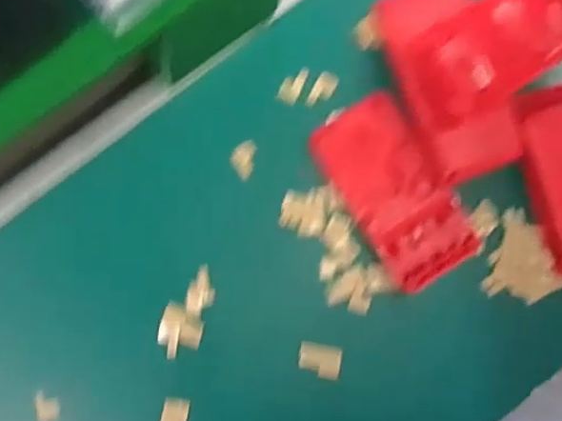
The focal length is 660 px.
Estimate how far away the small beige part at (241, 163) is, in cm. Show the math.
Endpoints: (247, 140), (242, 180)
Physical size ≈ 2.7 cm
Size in pixels = √((247 − 242)² + (180 − 140)²) = 40 px
Distance = focal length × physical size / size in pixels = 660 × 2.7 / 40 = 44.6 cm
